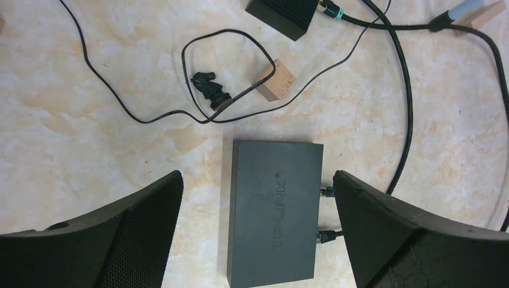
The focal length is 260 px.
**Question:** From the wrist camera view, how far is the black ribbed box at (287, 14) from the fingertips? Use a full sentence.
**Answer:** Right now, the black ribbed box at (287, 14) is 19.5 cm from the gripper tips.

**Question:** Give me the side offset to the connector at (336, 13), measured from the fingertips. Use a full sentence.
**Answer:** Measured left/right from the fingertips, the connector at (336, 13) sits 8.8 cm right.

**Question:** Teleop check — nudging the hand 7.7 cm forward, would it still be short of the small wooden block at (274, 88)?
**Answer:** Yes

**Question:** Do I correct left or right to get aligned with the small wooden block at (274, 88)? Use a full sentence.
**Answer:** With the gripper as reference, the small wooden block at (274, 88) sits to the right.

**Question:** how far till the fingertips are even with the connector at (336, 13)
Use a full sentence.
**Answer:** The forward distance from the fingertips along the tool axis to the connector at (336, 13) is 22.3 cm.

